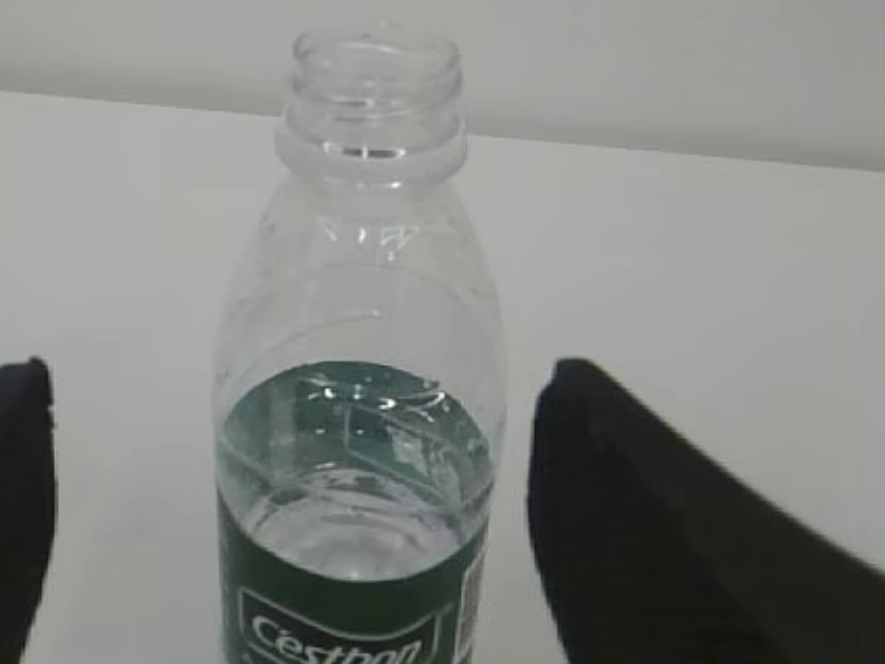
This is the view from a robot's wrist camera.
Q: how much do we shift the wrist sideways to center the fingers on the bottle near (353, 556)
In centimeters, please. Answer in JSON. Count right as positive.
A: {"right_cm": 1.2}
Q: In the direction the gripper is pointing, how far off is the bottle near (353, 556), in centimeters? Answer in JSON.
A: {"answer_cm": 4.0}
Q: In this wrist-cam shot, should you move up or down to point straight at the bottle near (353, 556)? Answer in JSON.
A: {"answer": "down"}
